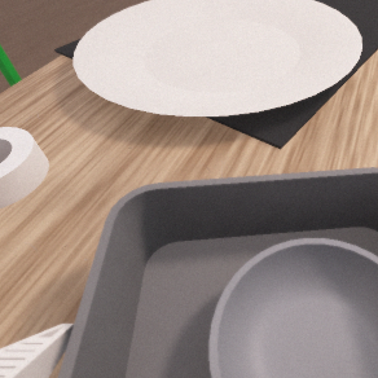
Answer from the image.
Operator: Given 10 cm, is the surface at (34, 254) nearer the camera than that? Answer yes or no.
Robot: No.
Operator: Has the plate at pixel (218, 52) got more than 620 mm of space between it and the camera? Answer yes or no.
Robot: No.
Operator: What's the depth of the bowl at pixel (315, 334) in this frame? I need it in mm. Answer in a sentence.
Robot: Seen from the camera, the bowl at pixel (315, 334) lies at a depth of 126 mm.
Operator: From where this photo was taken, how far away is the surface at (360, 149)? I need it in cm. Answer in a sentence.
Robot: From where the picture was taken, the surface at (360, 149) is about 19.9 cm away.
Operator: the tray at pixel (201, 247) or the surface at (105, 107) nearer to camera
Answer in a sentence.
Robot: In the comparison between the tray at pixel (201, 247) and the surface at (105, 107), the closer to the camera is the tray at pixel (201, 247).
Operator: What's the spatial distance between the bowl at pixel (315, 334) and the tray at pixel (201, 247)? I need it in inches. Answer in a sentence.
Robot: A straight line from the bowl at pixel (315, 334) to the tray at pixel (201, 247) would be 2.7 in long.
